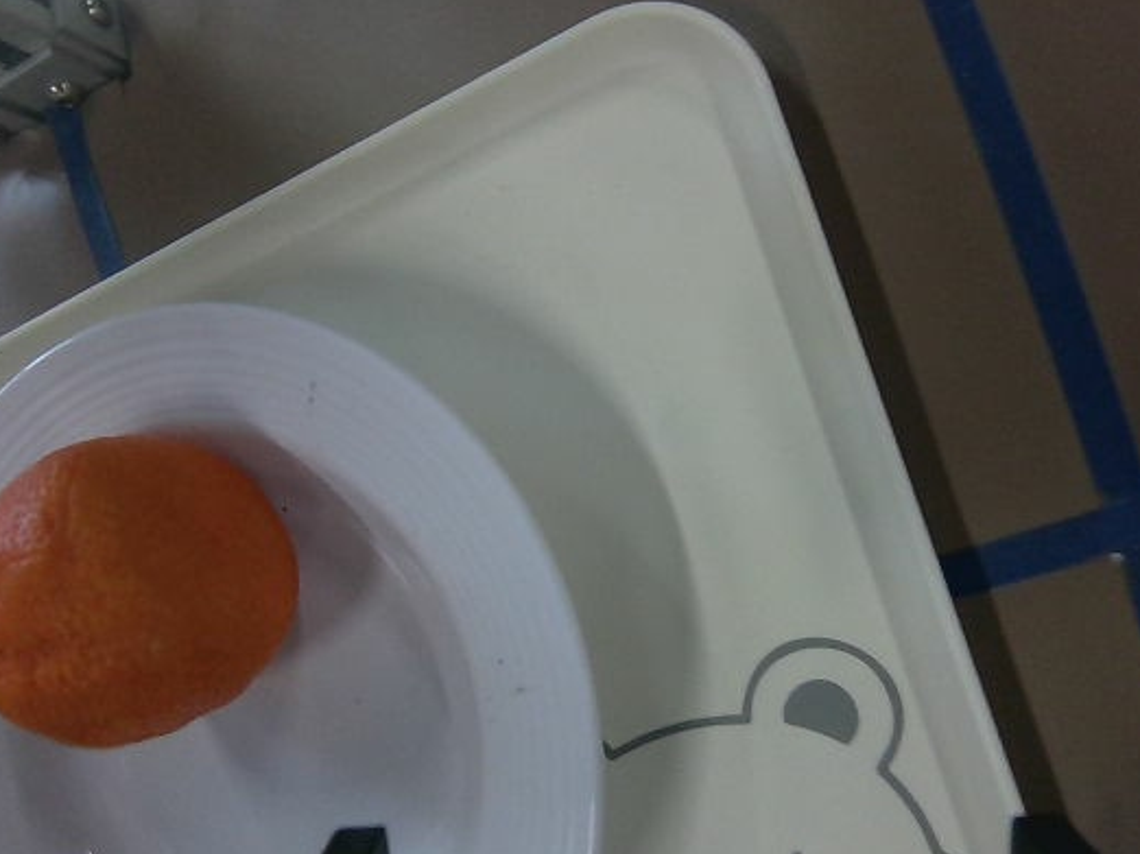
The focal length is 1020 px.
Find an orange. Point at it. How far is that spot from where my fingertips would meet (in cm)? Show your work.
Where the fingertips would meet: pixel (692, 844), depth ≈ 16.0 cm
Orange: pixel (125, 582), depth ≈ 21.5 cm
Forward = object depth - fingertip depth = 21.5 - 16.0 = 5.5 cm
Right of the fingertips ≈ -11.6 cm
Down from the fingertips ≈ -3.6 cm
Total distance = √(forward² + right² + down²) = √(5.5² + (-11.6)² + (-3.6)²) = 13.3 cm
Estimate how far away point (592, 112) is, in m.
0.251
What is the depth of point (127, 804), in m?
0.300
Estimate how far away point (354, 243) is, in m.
0.275
